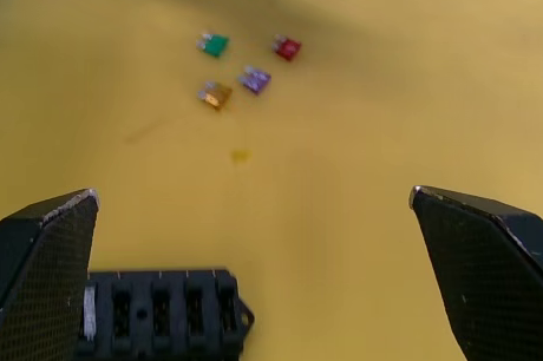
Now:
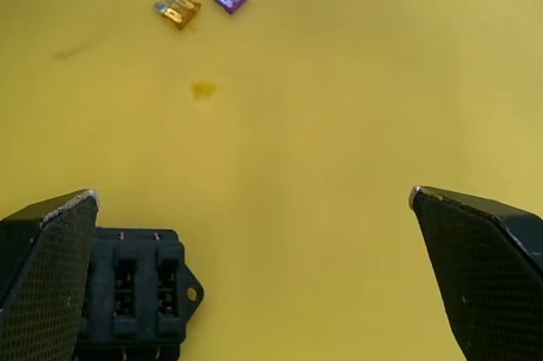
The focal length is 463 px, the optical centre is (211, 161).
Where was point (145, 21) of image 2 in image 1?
[190, 107]
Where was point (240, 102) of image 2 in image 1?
[270, 163]
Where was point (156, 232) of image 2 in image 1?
[213, 271]
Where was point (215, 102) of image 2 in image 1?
[250, 165]
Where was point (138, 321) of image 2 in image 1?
[206, 337]
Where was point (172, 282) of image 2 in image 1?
[230, 307]
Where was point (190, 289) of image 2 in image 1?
[243, 315]
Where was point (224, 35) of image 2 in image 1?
[253, 112]
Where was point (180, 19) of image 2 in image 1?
[217, 103]
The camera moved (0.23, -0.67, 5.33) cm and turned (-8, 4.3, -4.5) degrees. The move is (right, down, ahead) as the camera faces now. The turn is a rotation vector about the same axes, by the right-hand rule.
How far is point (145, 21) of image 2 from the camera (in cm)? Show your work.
Match in image 1: (190, 107)
Lens distortion: small
Without the rotation = (190, 107) rotated by (8, -4.3, 4.5) degrees = (161, 37)
Parallax in x = 161 − 145 = 16 px
Pixels from centre = 161 − 211 = -50 px
Depth = (focal length × move right − pixels from centre × move ahead) / parallax = (463 × 0.23 − (-50) × 5.33) / 16 = (106.49 − (-266.5)) / 16 = 372.99 / 16 = 23.3 cm
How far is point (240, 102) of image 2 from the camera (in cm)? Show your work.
Match in image 1: (270, 163)
Lens distortion: small
Without the rotation = (270, 163) rotated by (8, -4.3, 4.5) degrees = (237, 102)
Parallax in x = 237 − 240 = -3 px, too small to triangulate
Depth by eye ≈ 22.7 cm
